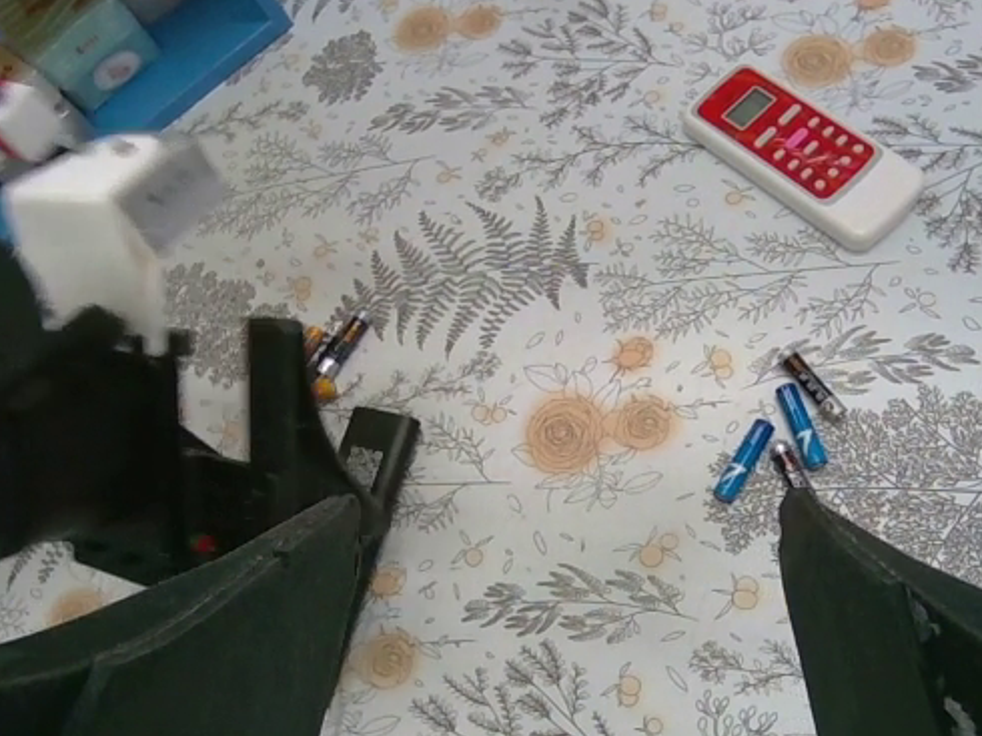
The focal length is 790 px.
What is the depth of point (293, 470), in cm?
27.2
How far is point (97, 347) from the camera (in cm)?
24.2
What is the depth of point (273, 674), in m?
0.11
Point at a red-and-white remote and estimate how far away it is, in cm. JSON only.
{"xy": [852, 187], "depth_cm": 40.3}
